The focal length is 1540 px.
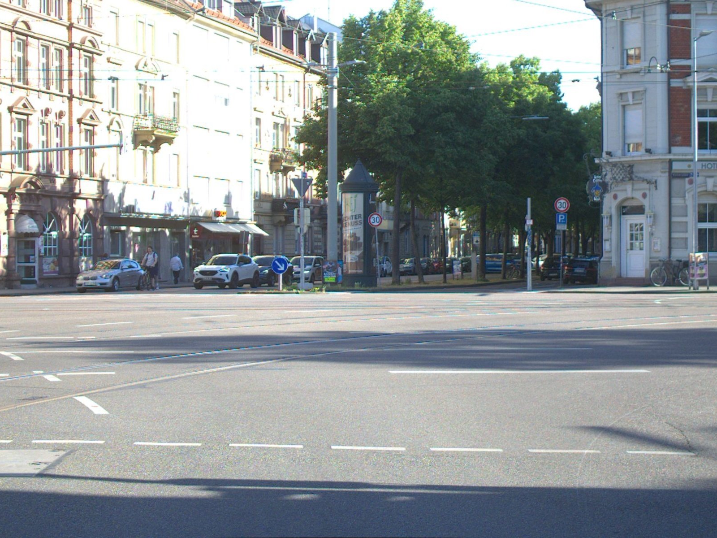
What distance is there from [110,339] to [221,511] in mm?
14379

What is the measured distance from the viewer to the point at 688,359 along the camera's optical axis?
62.4 feet

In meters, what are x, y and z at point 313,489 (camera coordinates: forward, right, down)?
(9.16, -0.27, 1.30)

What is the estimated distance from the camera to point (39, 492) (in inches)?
345

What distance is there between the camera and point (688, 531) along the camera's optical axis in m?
8.13

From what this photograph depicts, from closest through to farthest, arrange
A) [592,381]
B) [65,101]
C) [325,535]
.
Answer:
[325,535], [592,381], [65,101]

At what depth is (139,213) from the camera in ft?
251

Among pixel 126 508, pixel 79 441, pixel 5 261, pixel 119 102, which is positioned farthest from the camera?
pixel 119 102

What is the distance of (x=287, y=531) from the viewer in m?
7.89

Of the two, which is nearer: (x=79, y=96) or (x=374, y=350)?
(x=374, y=350)

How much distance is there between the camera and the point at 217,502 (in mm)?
8752

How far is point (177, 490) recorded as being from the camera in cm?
903

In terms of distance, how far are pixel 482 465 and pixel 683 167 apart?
161 feet

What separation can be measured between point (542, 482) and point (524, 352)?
34.3 ft

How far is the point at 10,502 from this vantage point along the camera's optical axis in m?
8.40

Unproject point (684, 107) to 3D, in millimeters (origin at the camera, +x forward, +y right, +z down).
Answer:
(57710, 12192, -5995)

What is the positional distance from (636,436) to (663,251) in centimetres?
4714

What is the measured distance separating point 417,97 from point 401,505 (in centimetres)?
6071

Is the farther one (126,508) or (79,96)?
(79,96)

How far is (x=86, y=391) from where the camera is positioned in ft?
47.8

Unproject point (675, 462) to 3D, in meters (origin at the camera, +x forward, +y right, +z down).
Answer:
(10.58, 2.18, 1.32)

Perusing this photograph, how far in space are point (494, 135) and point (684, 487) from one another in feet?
197

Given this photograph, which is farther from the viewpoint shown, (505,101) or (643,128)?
(505,101)
